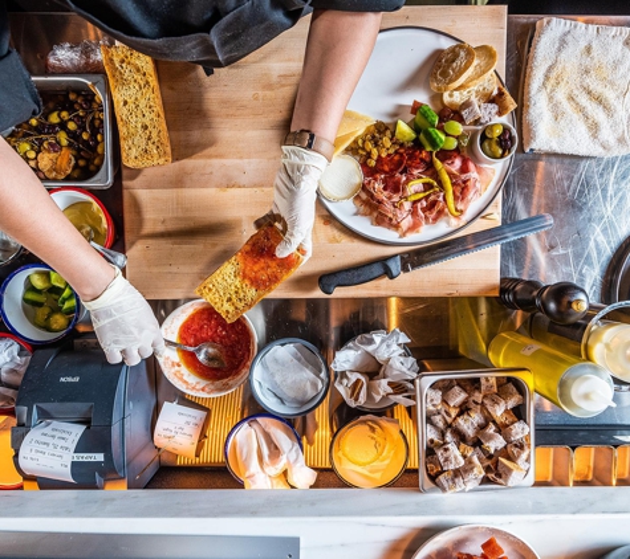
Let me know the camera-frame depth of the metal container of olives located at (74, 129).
Approx. 102.5 centimeters.
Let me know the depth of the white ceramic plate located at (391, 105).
Approx. 101.1 centimeters.
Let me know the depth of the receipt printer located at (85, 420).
Approx. 97.9 centimeters.
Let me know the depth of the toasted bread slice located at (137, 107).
Approx. 99.3 centimeters.
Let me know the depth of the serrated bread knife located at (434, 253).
Approx. 99.8 centimeters.
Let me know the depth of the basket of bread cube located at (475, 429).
Approx. 96.3 centimeters.
